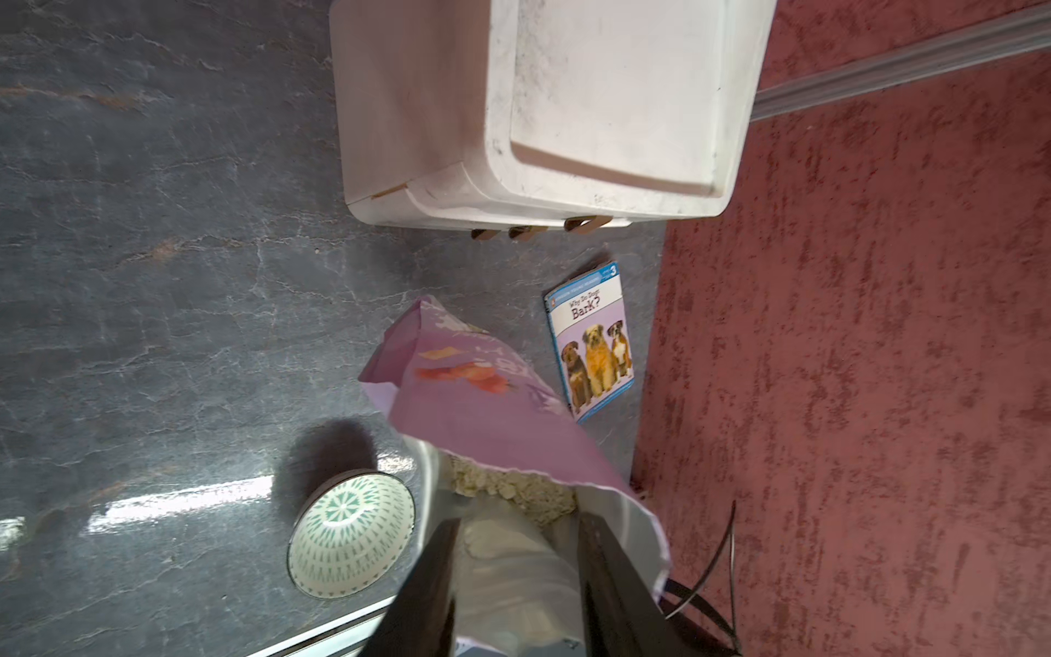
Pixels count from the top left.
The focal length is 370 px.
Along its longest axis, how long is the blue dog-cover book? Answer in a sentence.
It's 23 centimeters long.

